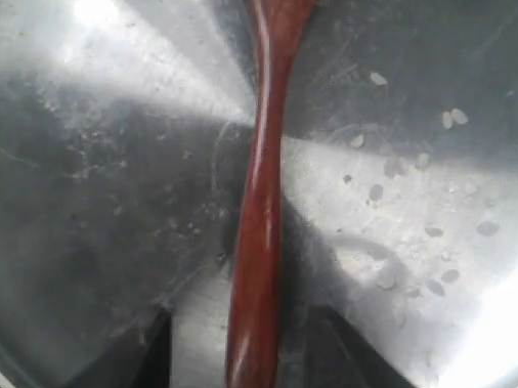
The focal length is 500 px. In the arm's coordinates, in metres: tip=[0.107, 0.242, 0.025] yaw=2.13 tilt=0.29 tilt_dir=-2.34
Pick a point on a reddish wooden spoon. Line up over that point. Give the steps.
Reddish wooden spoon: at (282, 5)
Going straight down, the gripper lands at: (244, 318)
Gap right in the image ≈ 0.008 m
Gap up in the image ≈ 0.086 m
Image right, in the arm's axes = (cos(yaw), sin(yaw)) = (cos(2.13), sin(2.13)) = (-0.531, 0.848)
Image up, in the arm's axes = (-sin(yaw), cos(yaw)) = (-0.848, -0.531)
Move = gap right · image right + gap up · image up = 0.008 · (-0.531, 0.848) + 0.086 · (-0.848, -0.531) = (-0.077, -0.039) m
Goal = tip + move = (0.107, 0.242) + (-0.077, -0.039) = (0.030, 0.203) m
Length of the move = √((-0.077)² + (-0.039)²) = 0.086 m
Already lined up (within 0.02 m)? 0.086 ≥ 0.02, so no
